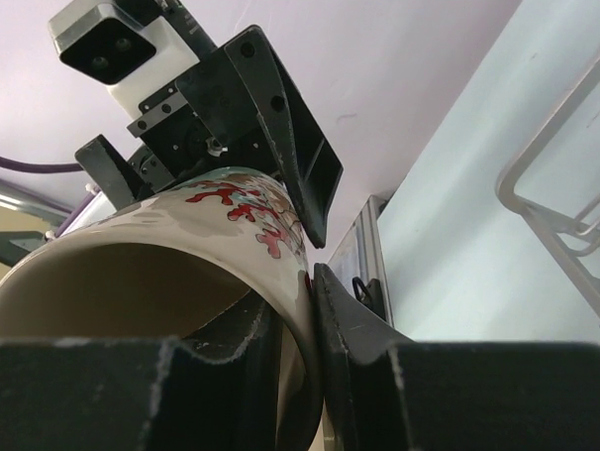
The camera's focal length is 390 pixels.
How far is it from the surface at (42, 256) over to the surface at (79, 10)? 167 millimeters.
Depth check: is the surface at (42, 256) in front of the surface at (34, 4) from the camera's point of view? Yes.
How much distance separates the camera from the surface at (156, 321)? 160 millimeters.
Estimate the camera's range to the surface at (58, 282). 115 millimeters.
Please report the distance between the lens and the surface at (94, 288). 131 millimeters.
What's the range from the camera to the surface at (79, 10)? 202 millimeters.
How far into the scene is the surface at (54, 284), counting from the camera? 113 millimeters.
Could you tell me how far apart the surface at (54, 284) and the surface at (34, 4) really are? 671 millimeters.
